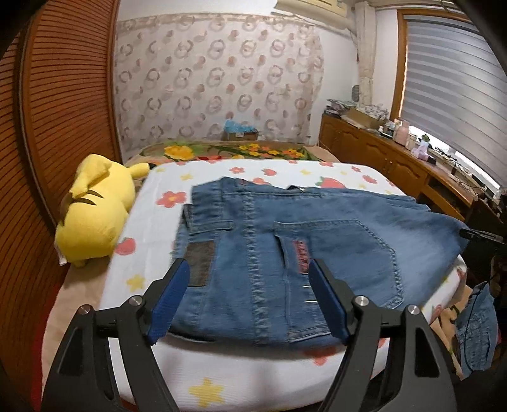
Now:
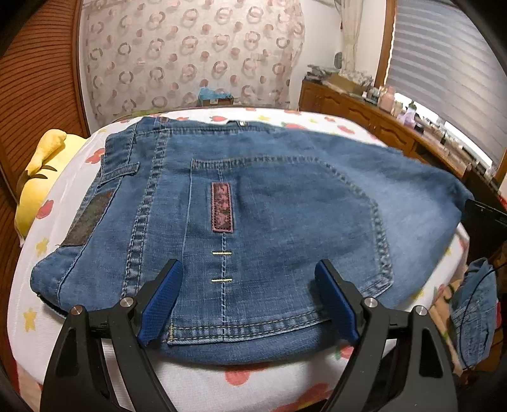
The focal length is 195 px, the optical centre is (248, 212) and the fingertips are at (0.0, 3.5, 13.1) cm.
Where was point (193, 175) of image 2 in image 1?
[277, 234]
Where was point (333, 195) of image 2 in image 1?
[367, 248]
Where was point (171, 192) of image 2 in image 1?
[265, 247]
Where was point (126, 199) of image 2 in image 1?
[229, 250]
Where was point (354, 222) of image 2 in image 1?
[380, 264]
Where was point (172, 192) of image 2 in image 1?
[266, 247]
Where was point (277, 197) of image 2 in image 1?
[335, 252]
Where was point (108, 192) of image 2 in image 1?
[208, 243]
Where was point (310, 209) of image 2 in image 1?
[354, 258]
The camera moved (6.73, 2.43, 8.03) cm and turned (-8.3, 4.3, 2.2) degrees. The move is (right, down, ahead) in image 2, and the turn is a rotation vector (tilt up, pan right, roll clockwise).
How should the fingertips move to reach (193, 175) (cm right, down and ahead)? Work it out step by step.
Same point in image 1: (277, 234)
Lens distortion: small
Without the rotation = (277, 234) rotated by (8.3, -4.3, -2.2) degrees = (262, 205)
Disparity in x = 262 - 193 = 69 px
Pixels from centre = 262 - 248 = 14 px
Depth = (focal length · move right - pixels from centre · move ahead) / disparity = (195 · 6.73 - 14 · 8.03) / 69 = (1312.35 - 112.42) / 69 = 1199.93 / 69 = 17.4 cm
Right of the camera ≈ -5.1 cm
Down from the camera ≈ -3.4 cm
Offset = (right, down, depth) - fingertips = (-5.1, -3.4, 17.4) - (0.0, 3.5, 13.1) = (-5.1, -6.9, 4.3) cm
Between the fingers? no
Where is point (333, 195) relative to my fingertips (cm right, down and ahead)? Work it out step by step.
Same point in image 1: (367, 248)
Lens distortion: too large to triangulate
Depth by eye ≈ 15.8 cm
Right of the camera ≈ 7.3 cm
Down from the camera ≈ -1.5 cm
Offset = (right, down, depth) - fingertips = (7.3, -1.5, 15.8) - (0.0, 3.5, 13.1) = (7.3, -5.0, 2.7) cm
Between the fingers? no
